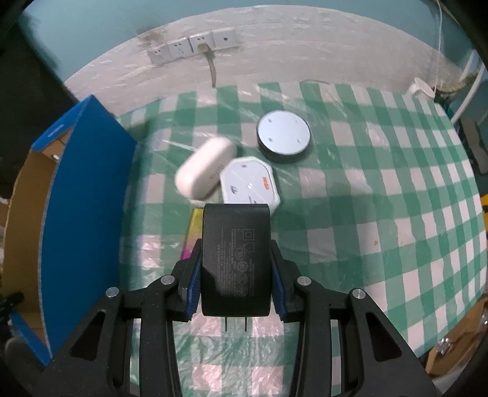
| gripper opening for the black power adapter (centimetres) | 3.9 |
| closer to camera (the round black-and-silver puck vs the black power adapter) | black power adapter |
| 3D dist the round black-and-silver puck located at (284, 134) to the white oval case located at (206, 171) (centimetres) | 8.4 |
